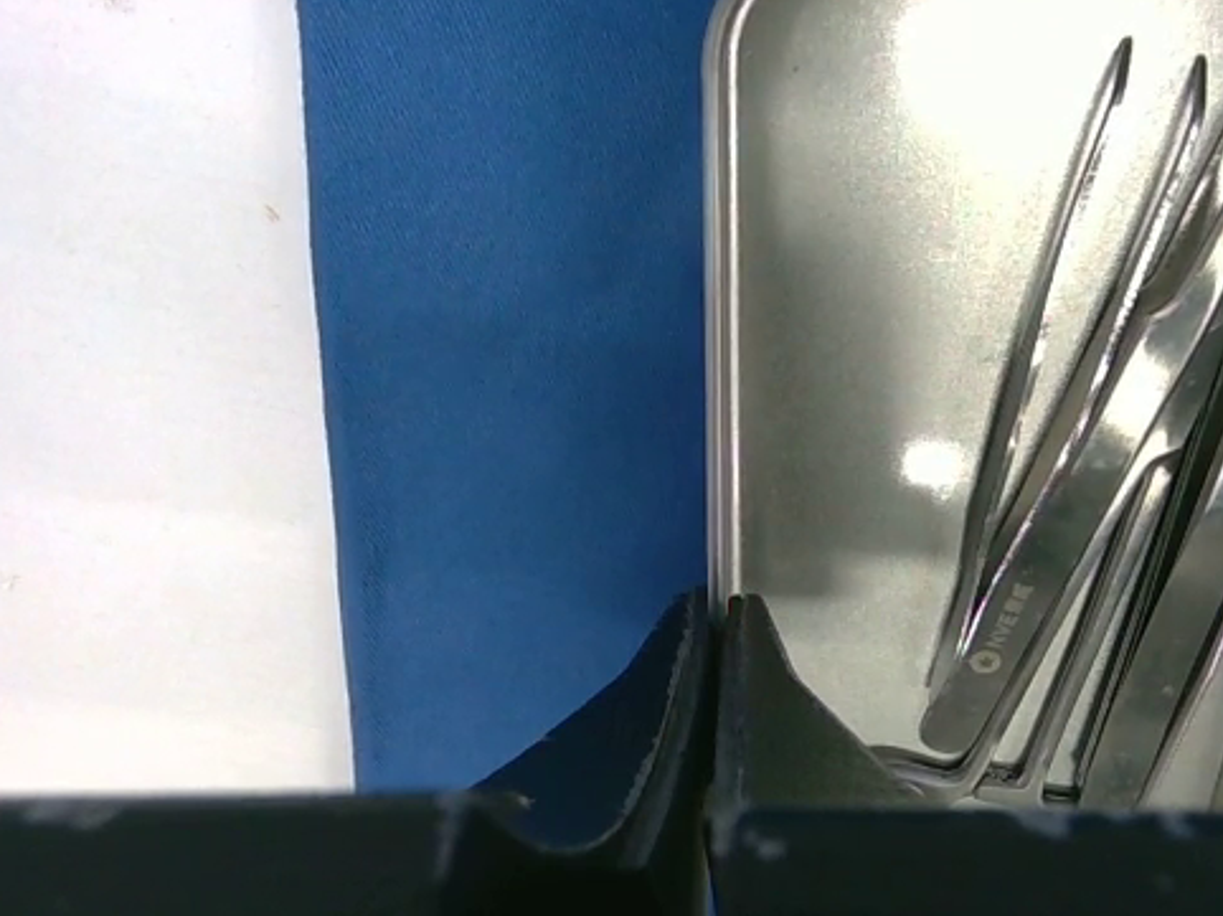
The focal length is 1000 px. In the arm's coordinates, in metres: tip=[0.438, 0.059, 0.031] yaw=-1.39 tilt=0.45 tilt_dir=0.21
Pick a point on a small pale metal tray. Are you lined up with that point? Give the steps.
Small pale metal tray: pixel (902, 67)
Spot straight below the gripper: (733, 585)
Error right in the image ≈ 0.022 m
Error up in the image ≈ 0.074 m
Image right, in the arm's axes = (cos(yaw), sin(yaw)) = (cos(-1.39), sin(-1.39)) = (0.180, -0.984)
Image up, in the arm's axes = (-sin(yaw), cos(yaw)) = (0.984, 0.180)
Move = error right × image right + error up × image up = 0.022 × (0.180, -0.984) + 0.074 × (0.984, 0.180) = (0.077, -0.008) m
Goal = tip + move = (0.438, 0.059) + (0.077, -0.008) = (0.515, 0.051) m
Length of the move = √(0.077² + (-0.008)²) = 0.077 m
Lined up (within 0.02 m)? 0.077 ≥ 0.02, so no
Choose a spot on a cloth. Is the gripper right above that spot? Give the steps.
Cloth: pixel (501, 29)
Spot straight below the gripper: (733, 585)
Error right in the image ≈ -0.029 m
Error up in the image ≈ 0.080 m
Image right, in the arm's axes = (cos(yaw), sin(yaw)) = (cos(-1.39), sin(-1.39)) = (0.180, -0.984)
Image up, in the arm's axes = (-sin(yaw), cos(yaw)) = (0.984, 0.180)
Move = error right × image right + error up × image up = -0.029 × (0.180, -0.984) + 0.080 × (0.984, 0.180) = (0.073, 0.043) m
Goal = tip + move = (0.438, 0.059) + (0.073, 0.043) = (0.511, 0.102) m
Length of the move = √(0.073² + 0.043²) = 0.085 m
Lined up (within 0.02 m)? 0.085 ≥ 0.02, so no
